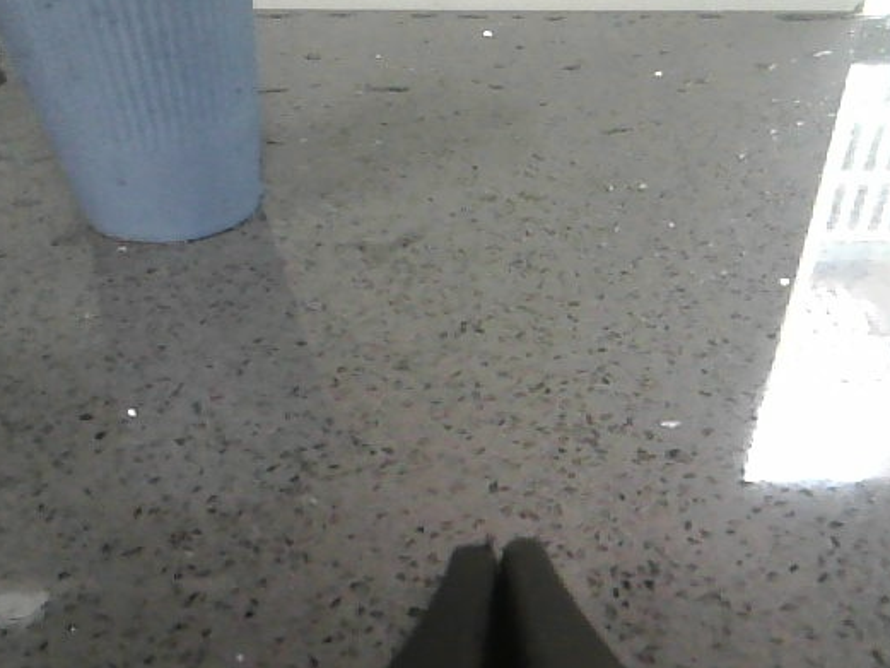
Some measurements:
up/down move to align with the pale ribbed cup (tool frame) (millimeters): up 68
